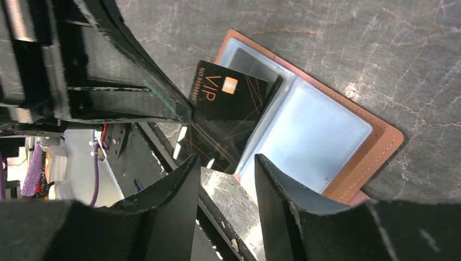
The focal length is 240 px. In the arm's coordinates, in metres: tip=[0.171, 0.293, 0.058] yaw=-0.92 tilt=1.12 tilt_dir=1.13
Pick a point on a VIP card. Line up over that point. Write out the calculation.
VIP card: at (228, 119)
Where the gripper would land: (270, 154)
Error right in the picture ≈ -0.019 m
Error up in the picture ≈ 0.027 m
Picture right, in the arm's axes = (cos(yaw), sin(yaw)) = (cos(-0.92), sin(-0.92)) = (0.606, -0.796)
Picture up, in the arm's axes = (-sin(yaw), cos(yaw)) = (0.796, 0.606)
Move = error right × picture right + error up × picture up = -0.019 × (0.606, -0.796) + 0.027 × (0.796, 0.606) = (0.010, 0.031) m
Goal = tip + move = (0.171, 0.293) + (0.010, 0.031) = (0.181, 0.324) m
Length of the move = √(0.010² + 0.031²) = 0.033 m
Already lined up (within 0.02 m)? 0.033 ≥ 0.02, so no
